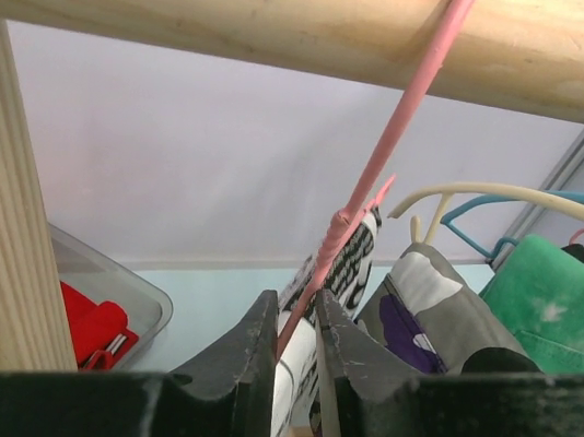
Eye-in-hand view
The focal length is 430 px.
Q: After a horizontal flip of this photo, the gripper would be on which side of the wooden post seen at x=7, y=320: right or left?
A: left
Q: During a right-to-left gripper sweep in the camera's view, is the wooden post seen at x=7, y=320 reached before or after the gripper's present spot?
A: after
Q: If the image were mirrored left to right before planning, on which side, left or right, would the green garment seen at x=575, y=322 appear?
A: left
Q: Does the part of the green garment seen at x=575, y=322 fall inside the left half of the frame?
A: no
